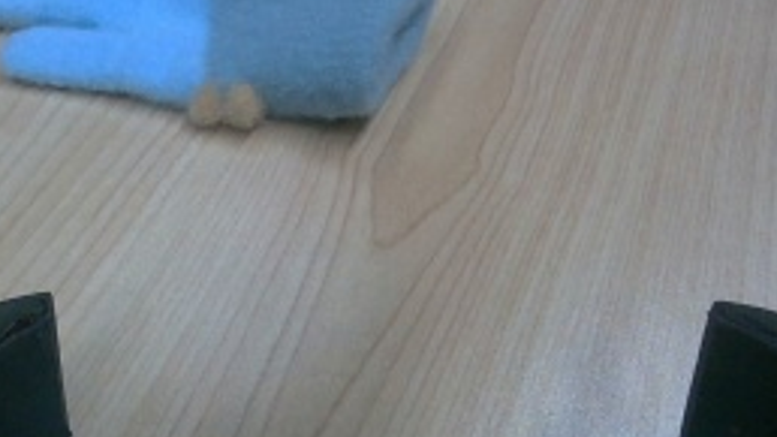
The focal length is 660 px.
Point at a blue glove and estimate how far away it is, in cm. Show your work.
Pixel: (212, 25)
Endpoints: (16, 31), (423, 31)
Size in pixels = 423 - 16 = 407 px
True size ≈ 11.0 cm
Distance from the camera = focal length × true size / size in pixels = 660 × 11.0 / 407 = 17.8 cm
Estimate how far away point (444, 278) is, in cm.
13.9
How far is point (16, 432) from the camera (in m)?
0.079
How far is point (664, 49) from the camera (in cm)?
17.8
